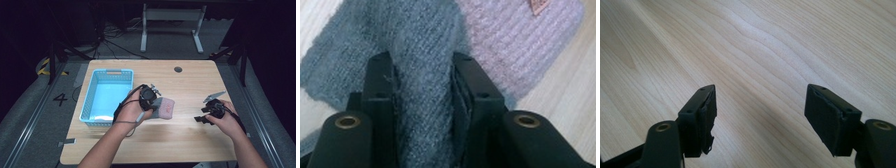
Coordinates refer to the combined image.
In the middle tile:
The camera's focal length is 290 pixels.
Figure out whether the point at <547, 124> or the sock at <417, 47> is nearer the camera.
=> The point at <547, 124>, it seems.
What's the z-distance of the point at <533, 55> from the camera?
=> Roughly 15.6 centimetres.
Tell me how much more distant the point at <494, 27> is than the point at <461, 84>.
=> 4.4 centimetres behind.
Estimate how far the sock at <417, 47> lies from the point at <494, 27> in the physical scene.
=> approx 5.0 centimetres
